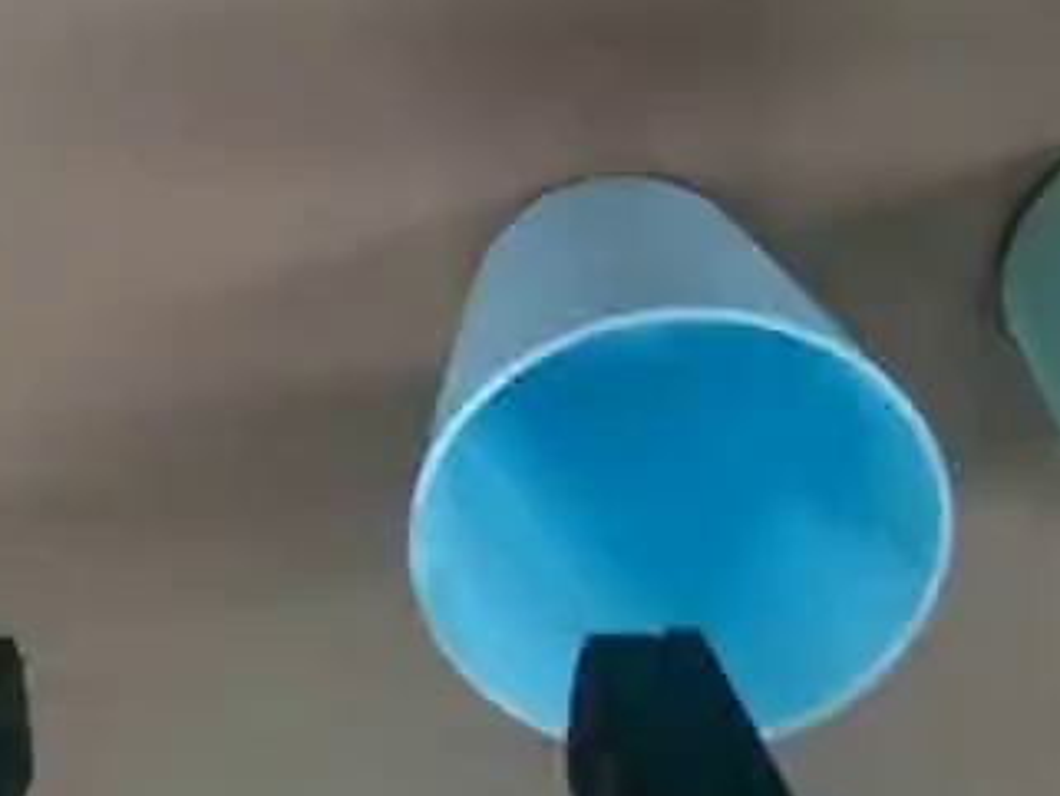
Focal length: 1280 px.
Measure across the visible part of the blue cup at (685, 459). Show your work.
Physical span ≈ 7.5 cm
Opposite edges: (467, 678), (826, 319)
Span in pixels = √((826 − 467)² + (678 − 319)²) = 508 px
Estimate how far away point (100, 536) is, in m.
0.285
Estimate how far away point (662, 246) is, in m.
0.199
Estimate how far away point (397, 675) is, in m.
0.297
